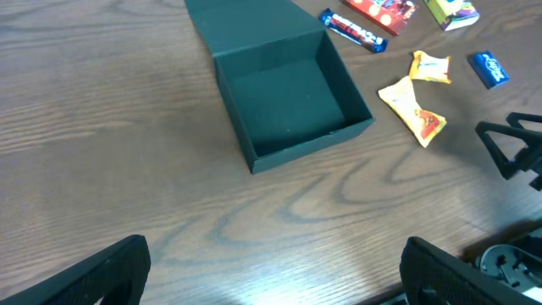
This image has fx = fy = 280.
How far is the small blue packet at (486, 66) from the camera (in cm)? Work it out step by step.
Real size ≈ 7.8 cm
Edge pixels: (477, 53), (499, 84)
Apparent size = √((499 - 477)² + (84 - 53)²) = 38 px
Distance = focal length × real size / apparent size = 280 × 7.8 / 38 = 57.5 cm
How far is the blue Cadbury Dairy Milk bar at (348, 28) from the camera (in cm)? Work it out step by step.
Real size ≈ 14.7 cm
Edge pixels: (320, 14), (385, 48)
Apparent size = √((385 - 320)² + (48 - 14)²) = 73 px
Distance = focal length × real size / apparent size = 280 × 14.7 / 73 = 56.4 cm
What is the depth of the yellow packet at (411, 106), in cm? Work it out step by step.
Real size ≈ 12.1 cm
Edge pixels: (392, 84), (435, 134)
Apparent size = √((435 - 392)² + (134 - 84)²) = 66 px
Distance = focal length × real size / apparent size = 280 × 12.1 / 66 = 51.3 cm
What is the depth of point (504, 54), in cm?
60.0
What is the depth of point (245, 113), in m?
0.483
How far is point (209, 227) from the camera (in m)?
0.419
